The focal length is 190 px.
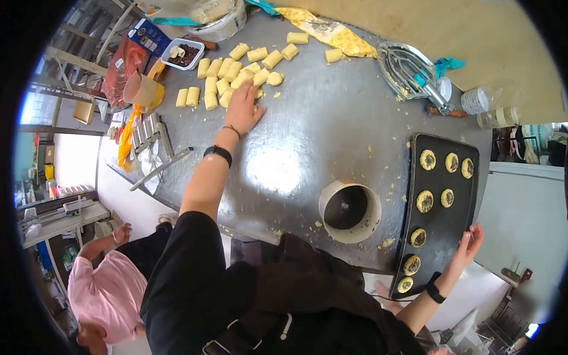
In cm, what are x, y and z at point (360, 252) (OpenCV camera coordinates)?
(24.6, 24.3, 53.5)

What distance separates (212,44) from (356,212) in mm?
735

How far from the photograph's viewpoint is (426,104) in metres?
0.485

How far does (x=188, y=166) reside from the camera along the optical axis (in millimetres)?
557

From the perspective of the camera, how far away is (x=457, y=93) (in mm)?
456

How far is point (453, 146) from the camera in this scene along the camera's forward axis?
1.533ft

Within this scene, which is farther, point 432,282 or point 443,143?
point 443,143

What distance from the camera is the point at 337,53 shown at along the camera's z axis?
47.1 cm

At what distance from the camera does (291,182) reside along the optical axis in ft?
1.753

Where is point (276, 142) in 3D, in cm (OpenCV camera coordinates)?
(-2.2, -10.0, 52.5)

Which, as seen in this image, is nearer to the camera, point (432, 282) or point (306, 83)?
point (432, 282)

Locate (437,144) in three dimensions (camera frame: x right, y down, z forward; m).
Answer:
(0.520, -0.115, 0.472)

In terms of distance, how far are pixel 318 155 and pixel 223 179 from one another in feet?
0.886

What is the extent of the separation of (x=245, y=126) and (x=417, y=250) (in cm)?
69.2

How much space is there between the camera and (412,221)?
0.497 m

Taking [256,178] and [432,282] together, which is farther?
[256,178]

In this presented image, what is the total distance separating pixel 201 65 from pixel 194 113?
0.543 ft

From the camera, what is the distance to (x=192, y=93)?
50.8cm

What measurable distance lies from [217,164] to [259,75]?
0.298 m

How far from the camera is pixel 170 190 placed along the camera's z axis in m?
0.566

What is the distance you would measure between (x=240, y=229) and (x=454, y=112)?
0.892 metres
